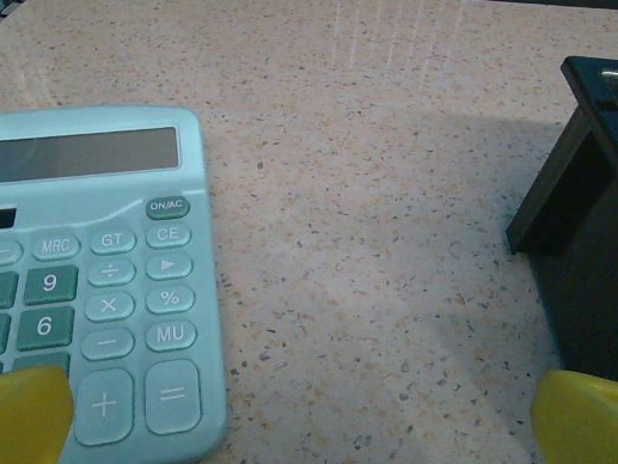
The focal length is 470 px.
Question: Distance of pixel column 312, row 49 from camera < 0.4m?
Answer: yes

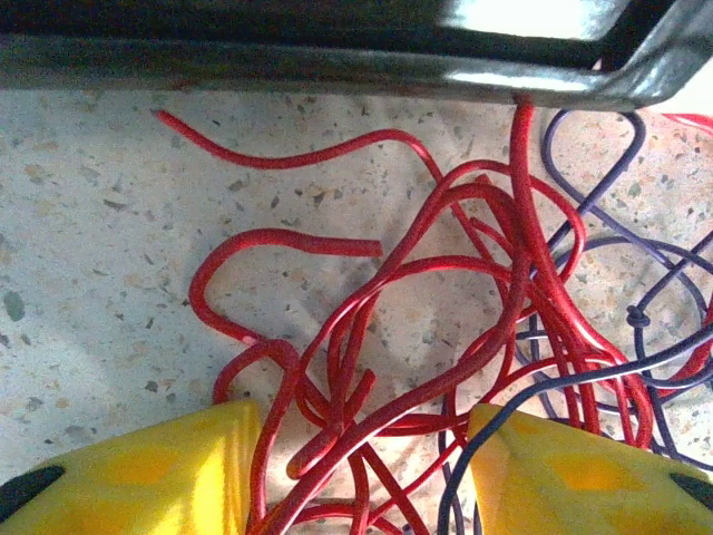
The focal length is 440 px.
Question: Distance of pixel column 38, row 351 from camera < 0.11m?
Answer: yes

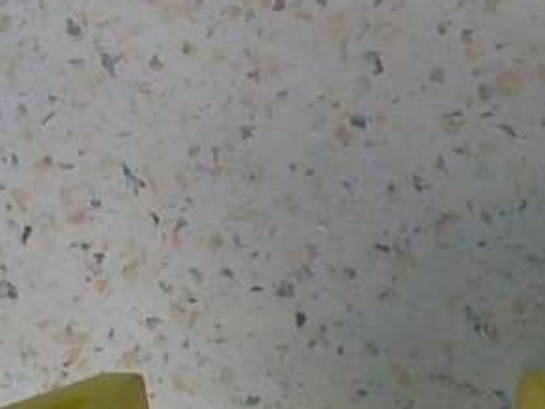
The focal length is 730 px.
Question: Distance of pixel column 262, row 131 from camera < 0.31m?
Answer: yes

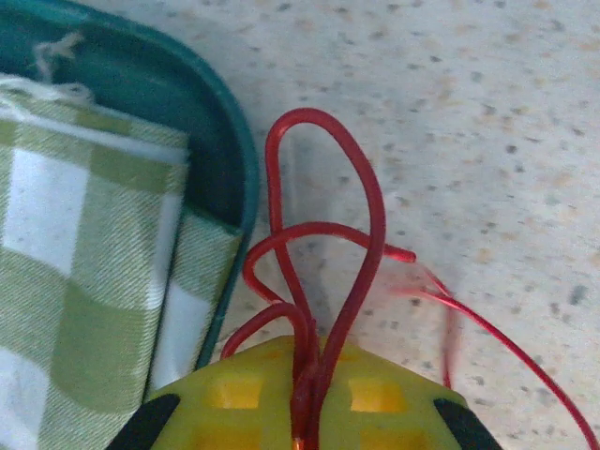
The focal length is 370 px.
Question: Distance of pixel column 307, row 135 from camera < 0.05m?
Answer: no

